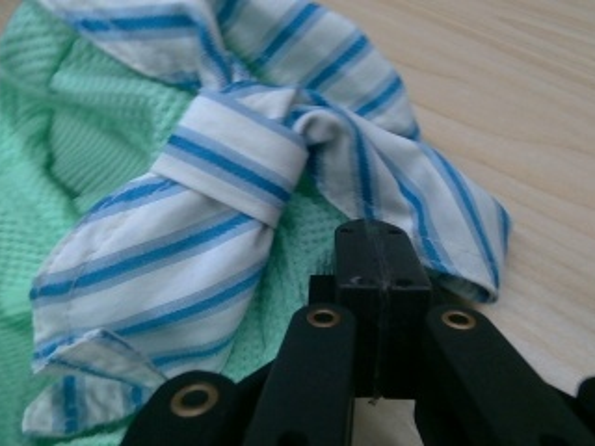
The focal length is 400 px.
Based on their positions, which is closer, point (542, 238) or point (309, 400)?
point (309, 400)

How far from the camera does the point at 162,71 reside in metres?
0.125

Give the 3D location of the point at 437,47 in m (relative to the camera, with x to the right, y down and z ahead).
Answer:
(0.058, -0.073, 0.164)

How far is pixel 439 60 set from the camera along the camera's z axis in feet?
0.521

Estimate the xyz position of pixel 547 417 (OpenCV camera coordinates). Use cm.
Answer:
(3.1, 2.4, 4.7)

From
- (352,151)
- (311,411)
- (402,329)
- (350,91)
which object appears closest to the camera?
(311,411)

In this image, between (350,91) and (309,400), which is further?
(350,91)

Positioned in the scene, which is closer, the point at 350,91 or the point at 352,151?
the point at 352,151

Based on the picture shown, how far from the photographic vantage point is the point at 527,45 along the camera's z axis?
158 millimetres

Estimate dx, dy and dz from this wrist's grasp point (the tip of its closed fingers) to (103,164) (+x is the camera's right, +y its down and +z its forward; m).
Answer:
(-0.081, -0.028, 0.026)

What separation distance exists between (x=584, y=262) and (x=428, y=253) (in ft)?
0.168

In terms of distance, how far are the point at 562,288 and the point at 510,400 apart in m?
0.070

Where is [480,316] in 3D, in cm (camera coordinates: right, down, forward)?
(3.2, 1.7, 6.9)

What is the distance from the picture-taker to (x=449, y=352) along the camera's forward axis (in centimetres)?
6.1

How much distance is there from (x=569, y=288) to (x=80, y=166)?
15.5cm

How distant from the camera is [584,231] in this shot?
0.368ft

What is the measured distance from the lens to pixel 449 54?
160mm

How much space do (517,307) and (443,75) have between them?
0.313 feet

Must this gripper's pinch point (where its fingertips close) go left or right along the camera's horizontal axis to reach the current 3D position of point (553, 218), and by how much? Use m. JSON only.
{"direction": "right", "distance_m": 0.060}

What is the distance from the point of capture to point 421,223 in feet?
0.327

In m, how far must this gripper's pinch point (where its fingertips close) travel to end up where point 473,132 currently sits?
0.065

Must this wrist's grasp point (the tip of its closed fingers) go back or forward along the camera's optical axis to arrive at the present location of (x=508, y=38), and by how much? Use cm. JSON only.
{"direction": "forward", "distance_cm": 5.0}

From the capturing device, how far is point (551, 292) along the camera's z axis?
0.342ft

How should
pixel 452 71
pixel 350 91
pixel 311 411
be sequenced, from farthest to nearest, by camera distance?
pixel 452 71
pixel 350 91
pixel 311 411

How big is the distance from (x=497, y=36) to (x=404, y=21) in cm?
4.0

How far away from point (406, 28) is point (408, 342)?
0.485 feet

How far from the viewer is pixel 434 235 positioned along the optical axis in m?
0.097
